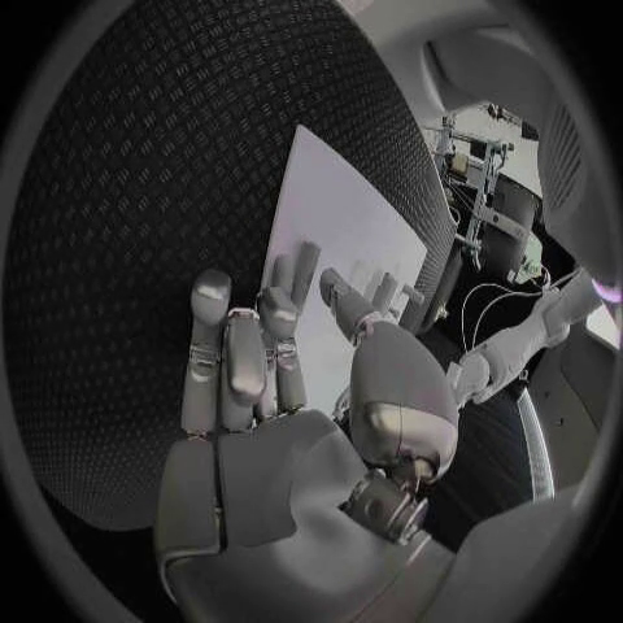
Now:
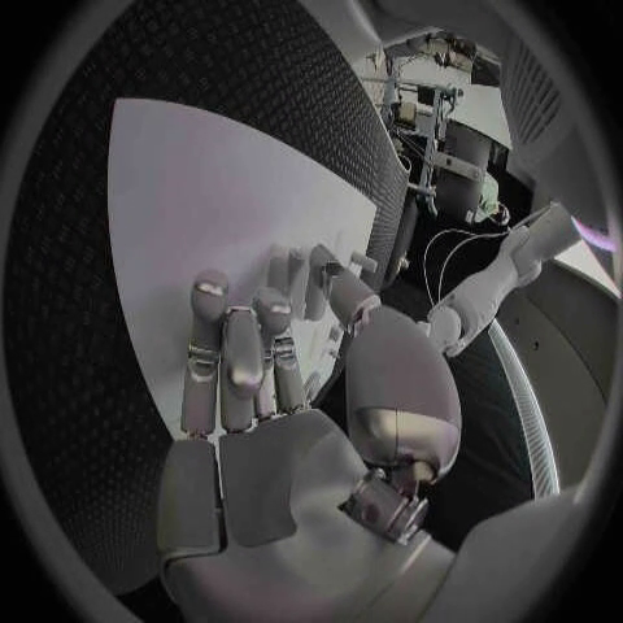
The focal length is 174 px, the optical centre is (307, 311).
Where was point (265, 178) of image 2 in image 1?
[363, 210]
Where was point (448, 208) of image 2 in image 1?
[491, 264]
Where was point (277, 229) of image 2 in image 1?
[363, 248]
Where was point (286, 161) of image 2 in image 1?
[376, 202]
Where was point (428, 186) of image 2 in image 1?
[474, 239]
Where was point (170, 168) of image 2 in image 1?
[319, 183]
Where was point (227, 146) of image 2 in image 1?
[349, 182]
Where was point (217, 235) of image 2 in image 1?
[332, 238]
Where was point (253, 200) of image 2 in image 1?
[355, 223]
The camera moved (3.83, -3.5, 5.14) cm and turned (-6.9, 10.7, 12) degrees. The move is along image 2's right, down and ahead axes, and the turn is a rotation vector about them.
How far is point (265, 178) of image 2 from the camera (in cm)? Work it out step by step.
In image 1: (363, 210)
Lens distortion: too large to triangulate
Depth by eye: about 11.0 cm
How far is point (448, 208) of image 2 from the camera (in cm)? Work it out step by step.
In image 1: (491, 264)
Lens distortion: too large to triangulate
Depth by eye: about 87.3 cm
